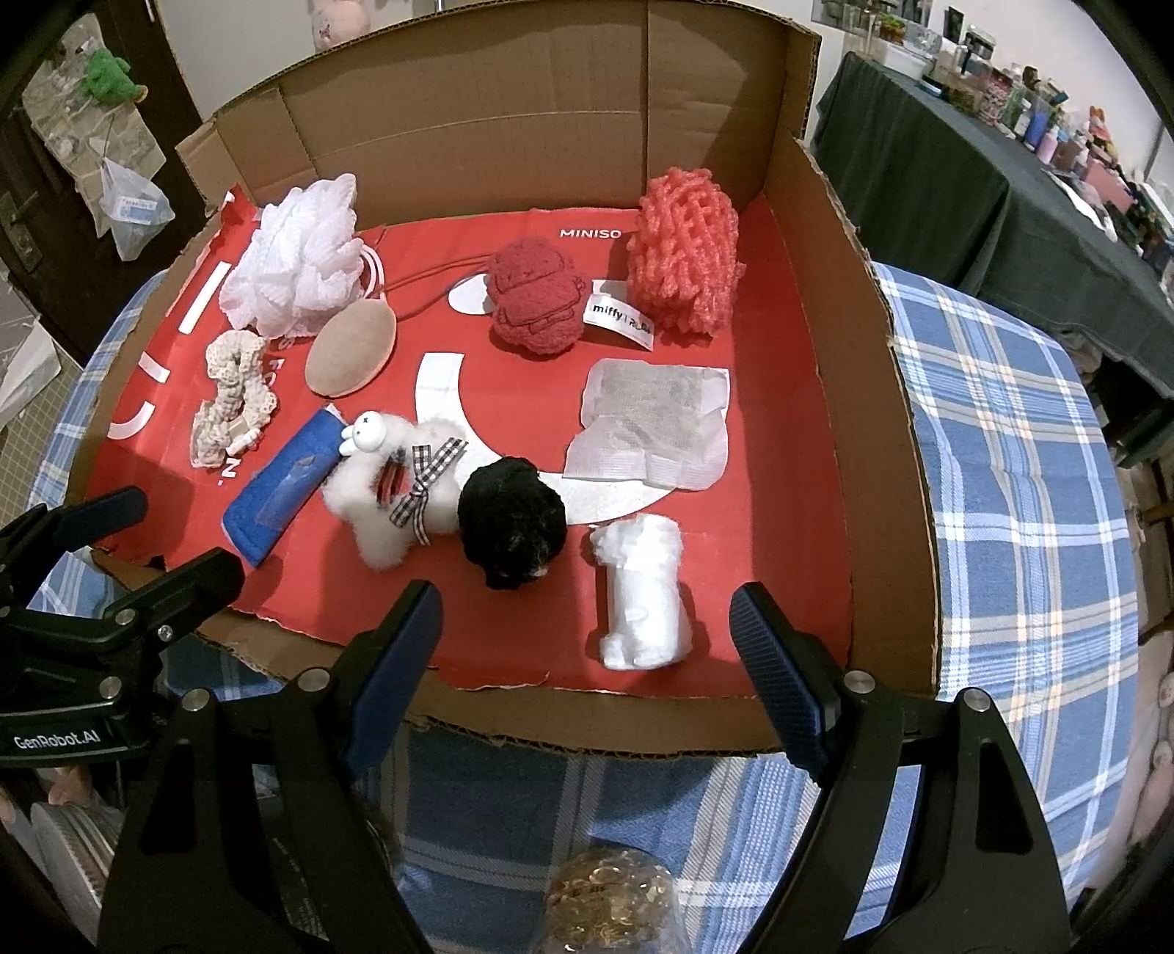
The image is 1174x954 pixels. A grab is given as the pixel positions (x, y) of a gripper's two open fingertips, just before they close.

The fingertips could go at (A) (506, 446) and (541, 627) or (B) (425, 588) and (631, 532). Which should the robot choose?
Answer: A

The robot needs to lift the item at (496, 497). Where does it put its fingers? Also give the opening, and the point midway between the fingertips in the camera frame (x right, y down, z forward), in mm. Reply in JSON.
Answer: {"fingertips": [[448, 572], [583, 488]], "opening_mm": 56, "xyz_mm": [-23, 22, 154]}

